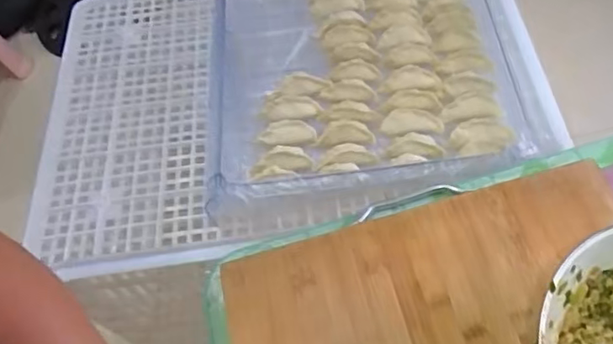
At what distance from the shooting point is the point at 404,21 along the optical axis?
762mm

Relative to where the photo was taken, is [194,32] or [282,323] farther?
[194,32]

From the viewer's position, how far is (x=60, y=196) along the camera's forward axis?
0.711 m

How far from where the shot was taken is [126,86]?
0.780 m

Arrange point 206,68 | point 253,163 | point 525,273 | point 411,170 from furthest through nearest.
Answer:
1. point 206,68
2. point 253,163
3. point 411,170
4. point 525,273

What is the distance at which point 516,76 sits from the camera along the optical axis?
0.709 metres

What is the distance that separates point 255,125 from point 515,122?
32.0cm

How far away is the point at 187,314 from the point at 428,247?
0.440 m

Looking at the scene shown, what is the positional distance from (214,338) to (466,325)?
0.212 m

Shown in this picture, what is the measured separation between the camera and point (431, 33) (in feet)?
2.435

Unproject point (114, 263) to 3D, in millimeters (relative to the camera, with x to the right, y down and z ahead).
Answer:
(-209, 100, 656)

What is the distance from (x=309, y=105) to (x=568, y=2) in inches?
44.31

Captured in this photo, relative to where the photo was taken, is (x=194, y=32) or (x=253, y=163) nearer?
(x=253, y=163)

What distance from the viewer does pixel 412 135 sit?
0.659m

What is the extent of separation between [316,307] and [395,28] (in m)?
0.434

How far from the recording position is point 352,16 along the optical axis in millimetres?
763

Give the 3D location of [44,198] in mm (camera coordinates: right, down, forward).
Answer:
(-311, 29, 715)

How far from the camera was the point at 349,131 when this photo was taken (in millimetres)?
673

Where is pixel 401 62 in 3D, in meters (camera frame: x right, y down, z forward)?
(0.128, -0.146, 0.721)

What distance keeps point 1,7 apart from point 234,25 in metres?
0.804

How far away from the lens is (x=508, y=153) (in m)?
0.592

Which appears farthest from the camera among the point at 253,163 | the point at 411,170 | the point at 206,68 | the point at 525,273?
the point at 206,68

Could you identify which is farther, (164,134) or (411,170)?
(164,134)
